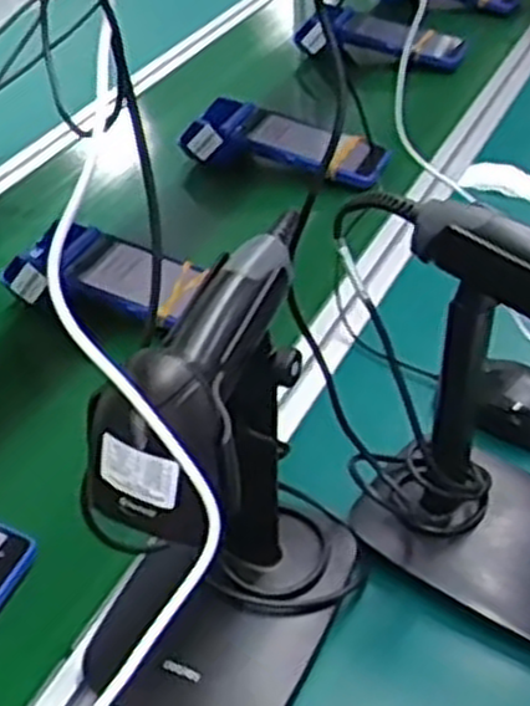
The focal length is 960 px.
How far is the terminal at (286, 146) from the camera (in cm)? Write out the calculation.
Edges: (185, 128), (387, 162)
True span: about 23.1 cm
Span in the image = sqrt((387 - 185)^2 + (162 - 128)^2) = 205 px
Distance = focal length * true span / span in the image = 960 * 23.1 / 205 = 108.2 cm
